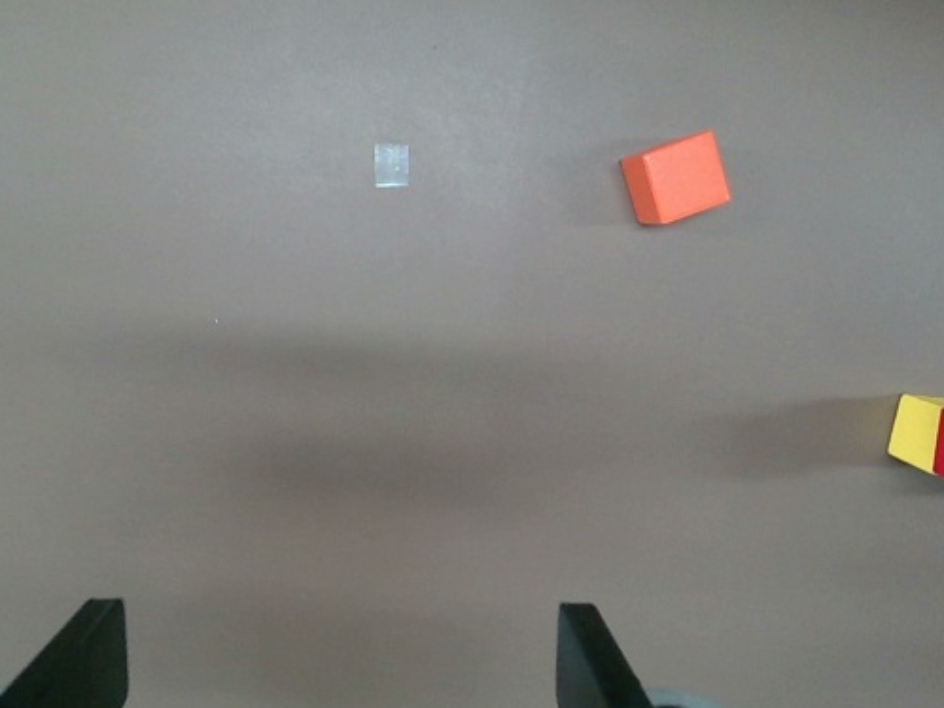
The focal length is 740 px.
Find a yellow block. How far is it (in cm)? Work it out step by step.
Pixel: (916, 426)
Edges: (907, 463), (937, 397)
Apparent size = √((937 - 907)² + (463 - 397)²) = 72 px
Real size ≈ 5.5 cm
Distance from the camera = focal length · real size / apparent size = 740 · 5.5 / 72 = 56.5 cm
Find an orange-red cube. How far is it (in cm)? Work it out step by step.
Pixel: (676, 180)
Edges: (630, 195), (721, 165)
Apparent size = √((721 - 630)² + (195 - 165)²) = 96 px
Real size ≈ 6.2 cm
Distance from the camera = focal length · real size / apparent size = 740 · 6.2 / 96 = 47.8 cm
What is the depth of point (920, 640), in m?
0.600
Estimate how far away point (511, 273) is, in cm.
54.8
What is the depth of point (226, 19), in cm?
51.6
